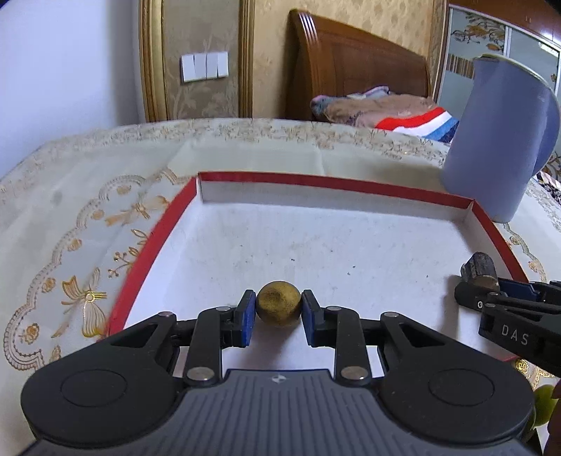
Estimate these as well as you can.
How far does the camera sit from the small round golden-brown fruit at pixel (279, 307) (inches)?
5.3 inches, roughly.
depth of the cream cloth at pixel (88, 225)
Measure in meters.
I'd estimate 0.236 meters.
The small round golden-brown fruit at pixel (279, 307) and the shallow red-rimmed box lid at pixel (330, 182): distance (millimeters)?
My estimate is 156 millimeters.
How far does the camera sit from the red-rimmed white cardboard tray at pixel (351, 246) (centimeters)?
The red-rimmed white cardboard tray at pixel (351, 246) sits about 22.9 centimeters away.
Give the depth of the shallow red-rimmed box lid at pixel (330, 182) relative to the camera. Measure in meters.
Its depth is about 0.254 meters.
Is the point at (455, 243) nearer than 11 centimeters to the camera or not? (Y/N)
N
